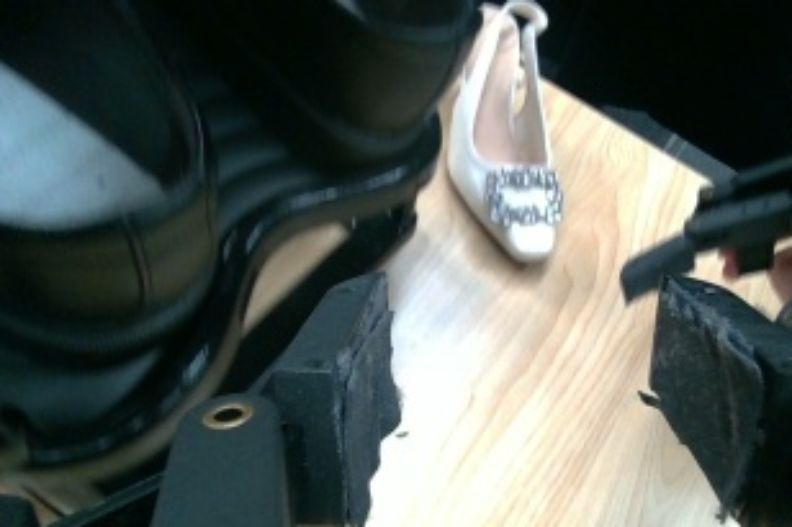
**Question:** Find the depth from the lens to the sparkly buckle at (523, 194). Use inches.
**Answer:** I'd say 15.6 inches.

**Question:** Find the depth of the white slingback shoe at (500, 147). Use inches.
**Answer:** I'd say 17.2 inches.

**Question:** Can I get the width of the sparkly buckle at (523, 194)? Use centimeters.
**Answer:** Looks like 5.7 centimeters.

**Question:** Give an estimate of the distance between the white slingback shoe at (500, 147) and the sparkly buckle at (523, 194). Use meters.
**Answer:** I'd say 0.062 meters.

